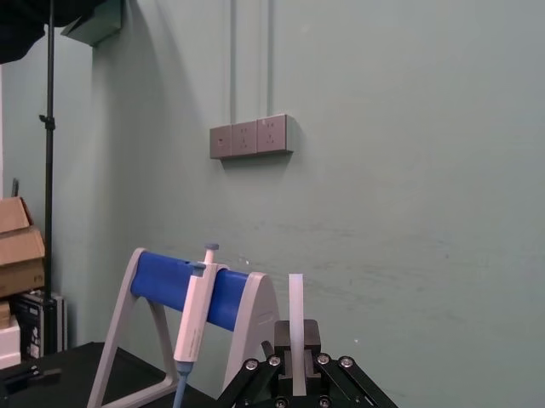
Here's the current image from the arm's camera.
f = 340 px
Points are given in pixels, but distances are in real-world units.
Pixel column 161, row 39 and pixel column 106, row 14 are 0.313 metres apart.
Along the camera's viewing axis, pixel column 14, row 178 is 2.090 metres out.
The picture puts pixel column 386, row 46 at a depth of 0.693 metres.
Depth-wise, of pixel column 106, row 14 and pixel column 13, row 263, the nearer is pixel column 106, row 14.
Looking through the camera, pixel column 161, row 39 is about 1.150 metres away.
Comparing pixel column 351, row 217 and pixel column 446, row 296, the more distant object is pixel column 351, row 217.
